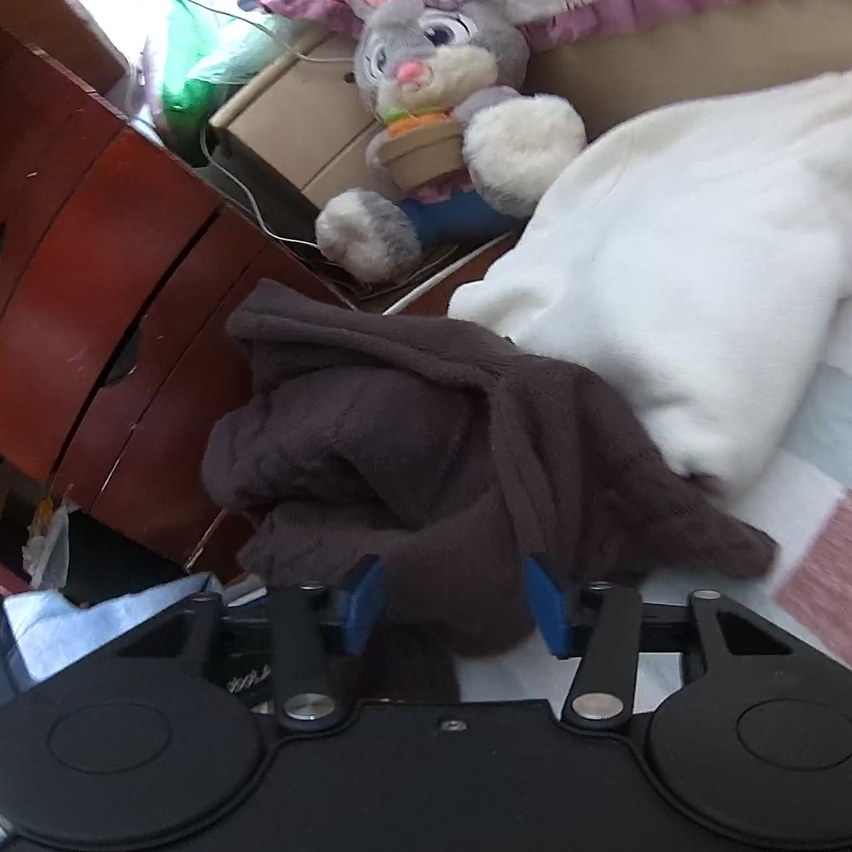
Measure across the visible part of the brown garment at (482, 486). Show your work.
Physical size ≈ 13.1 cm
Opposite edges: (431, 624), (531, 355)
Size in pixels = √((531 - 431)² + (624 - 355)²) = 287 px
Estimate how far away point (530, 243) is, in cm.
33.8
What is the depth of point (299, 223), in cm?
58.0
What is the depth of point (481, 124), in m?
0.372
